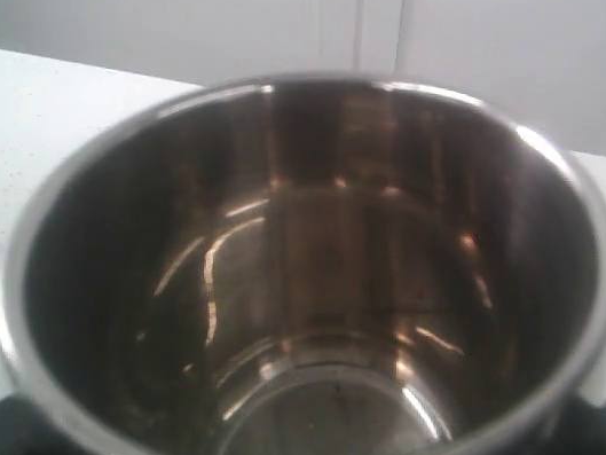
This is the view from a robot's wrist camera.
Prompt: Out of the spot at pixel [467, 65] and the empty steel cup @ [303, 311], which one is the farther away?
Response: The spot at pixel [467, 65].

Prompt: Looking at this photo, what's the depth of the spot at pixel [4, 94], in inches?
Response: 18.9 in.

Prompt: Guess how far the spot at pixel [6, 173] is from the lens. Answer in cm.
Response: 39.4 cm.

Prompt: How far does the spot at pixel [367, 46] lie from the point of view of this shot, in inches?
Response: 30.2 in.

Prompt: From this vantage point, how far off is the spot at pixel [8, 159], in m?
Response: 0.406 m.

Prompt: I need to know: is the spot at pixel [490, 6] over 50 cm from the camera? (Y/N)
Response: Y.

